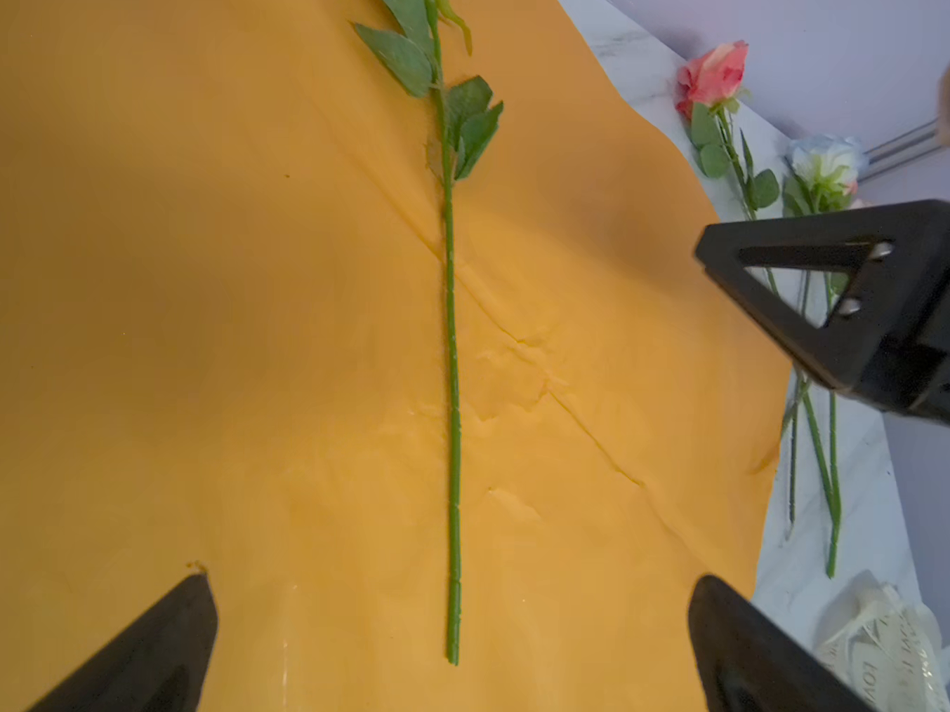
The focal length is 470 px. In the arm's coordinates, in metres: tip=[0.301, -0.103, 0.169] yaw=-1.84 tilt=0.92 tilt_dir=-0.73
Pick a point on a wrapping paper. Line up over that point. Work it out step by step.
Wrapping paper: pixel (120, 345)
Where the gripper would land: (286, 553)
Gap right in the image ≈ -0.078 m
Gap up in the image ≈ 0.080 m
Image right, in the arm's axes = (cos(yaw), sin(yaw)) = (cos(-1.84), sin(-1.84)) = (-0.266, -0.964)
Image up, in the arm's axes = (-sin(yaw), cos(yaw)) = (0.964, -0.266)
Move = gap right · image right + gap up · image up = -0.078 · (-0.266, -0.964) + 0.080 · (0.964, -0.266) = (0.098, 0.054) m
New position = tip + move = (0.301, -0.103) + (0.098, 0.054) = (0.399, -0.049) m
Length of the move = √(0.098² + 0.054²) = 0.112 m
Lined up before the move (within 0.02 m)? 0.112 ≥ 0.02, so no
